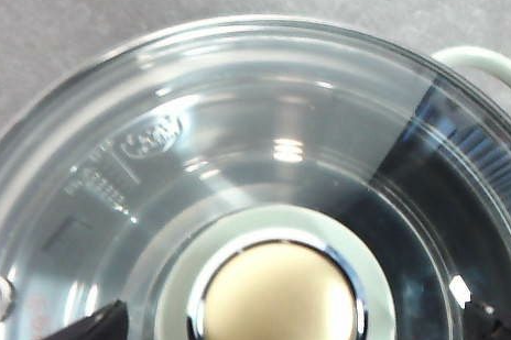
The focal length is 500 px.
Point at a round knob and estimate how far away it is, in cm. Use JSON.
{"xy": [280, 314], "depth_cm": 12.8}
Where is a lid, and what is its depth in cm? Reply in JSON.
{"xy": [224, 141], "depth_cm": 23.3}
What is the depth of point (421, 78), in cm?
20.9
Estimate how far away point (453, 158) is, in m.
0.22
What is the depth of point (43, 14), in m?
0.36
